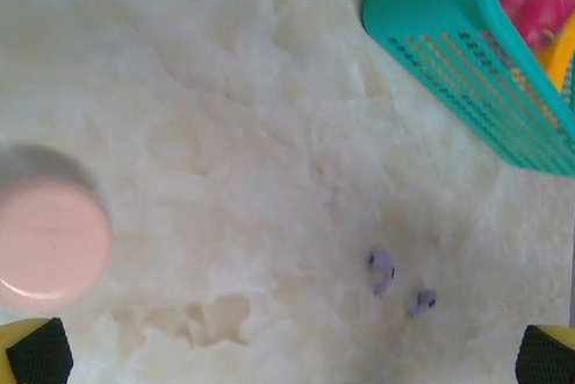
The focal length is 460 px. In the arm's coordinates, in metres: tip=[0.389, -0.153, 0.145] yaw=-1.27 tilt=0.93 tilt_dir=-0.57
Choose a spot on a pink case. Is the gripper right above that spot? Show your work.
Pink case: pixel (37, 241)
Where the gripper would land: (83, 286)
Gap right in the image ≈ -0.017 m
Gap up in the image ≈ 0.018 m
Image right, in the arm's axes = (cos(yaw), sin(yaw)) = (cos(-1.27), sin(-1.27)) = (0.296, -0.955)
Image up, in the arm's axes = (-sin(yaw), cos(yaw)) = (0.955, 0.296)
Move = gap right × image right + gap up × image up = -0.017 × (0.296, -0.955) + 0.018 × (0.955, 0.296) = (0.012, 0.022) m
New position = tip + move = (0.389, -0.153) + (0.012, 0.022) = (0.401, -0.131) m
Distance to move = √(0.012² + 0.022²) = 0.025 m
Lined up (within 0.02 m)? 0.025 ≥ 0.02, so no
